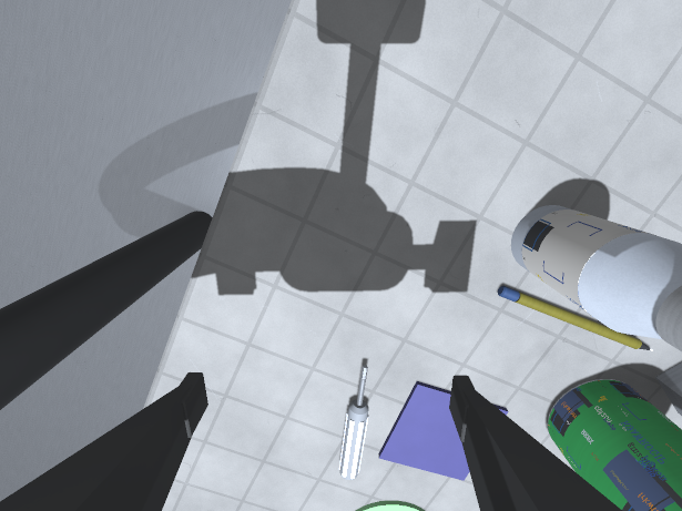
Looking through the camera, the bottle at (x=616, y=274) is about 14.7cm away.
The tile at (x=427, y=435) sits 27.8cm from the camera.
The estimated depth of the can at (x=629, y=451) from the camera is 21.1cm.
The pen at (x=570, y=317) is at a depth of 24.0cm.
